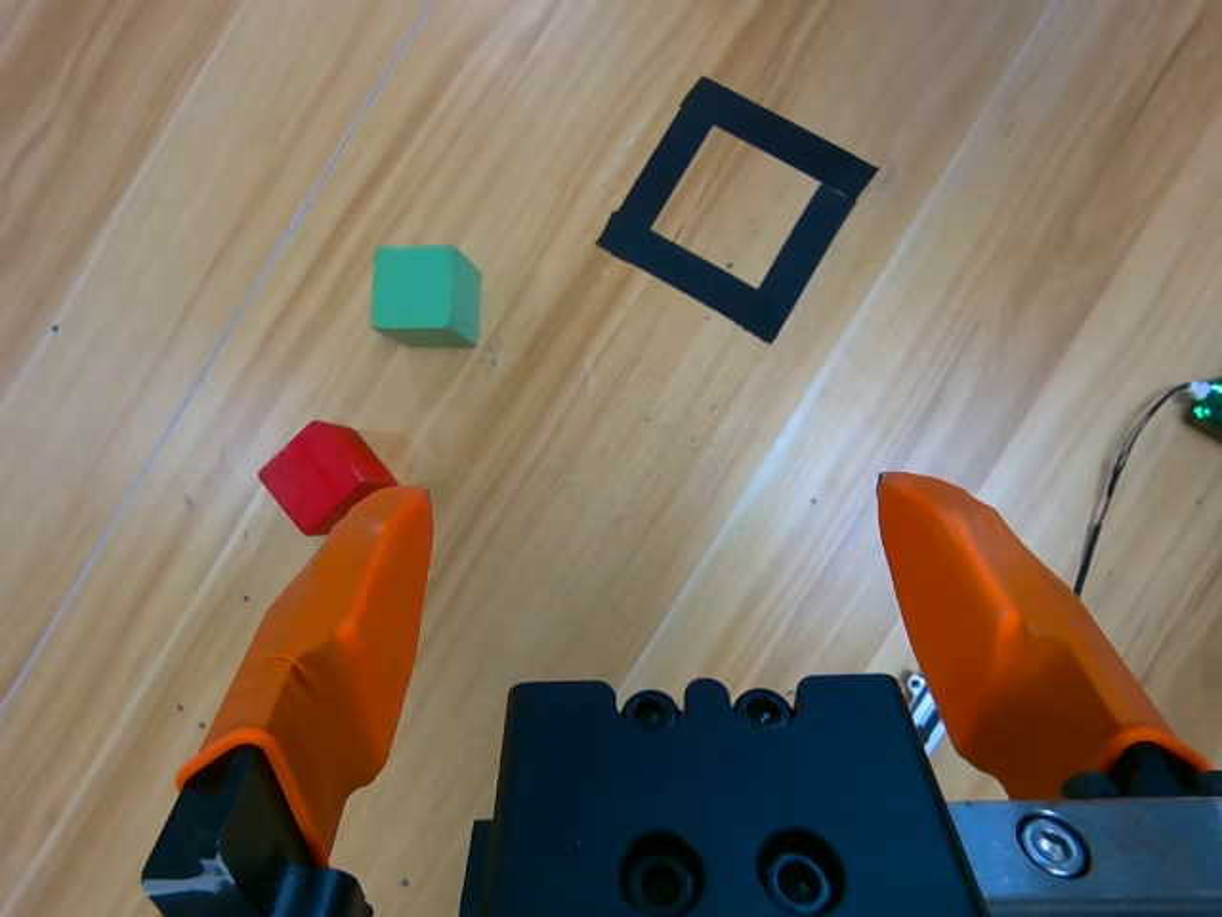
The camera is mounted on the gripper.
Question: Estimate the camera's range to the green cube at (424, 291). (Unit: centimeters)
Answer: 35.4

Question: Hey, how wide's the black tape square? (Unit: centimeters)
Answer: 10.1

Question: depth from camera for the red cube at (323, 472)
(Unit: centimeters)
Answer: 35.3

